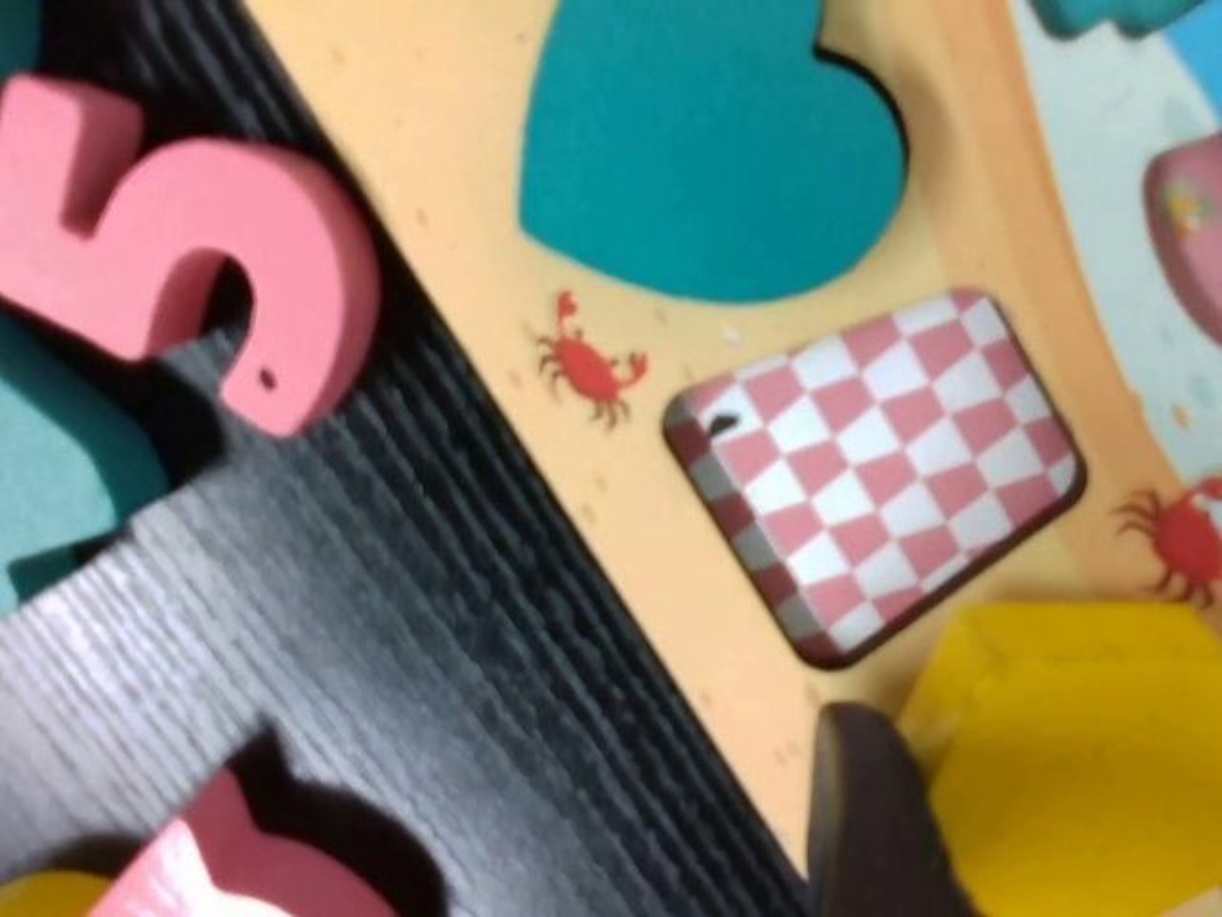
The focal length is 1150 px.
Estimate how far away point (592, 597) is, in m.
0.128
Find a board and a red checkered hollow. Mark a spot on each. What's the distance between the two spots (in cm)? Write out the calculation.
Board: at (478, 325), depth ≈ 11.5 cm
Red checkered hollow: at (881, 470), depth ≈ 11.7 cm
Gap across the image ≈ 4.3 cm
Depth gap = 11.7 - 11.5 = 0.2 cm
Distance = sqrt(gap across the image^2 + depth gap^2) = sqrt(4.3^2 + 0.2^2) = 4.3 cm
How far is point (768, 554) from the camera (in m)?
0.121
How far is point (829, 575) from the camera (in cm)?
12.0
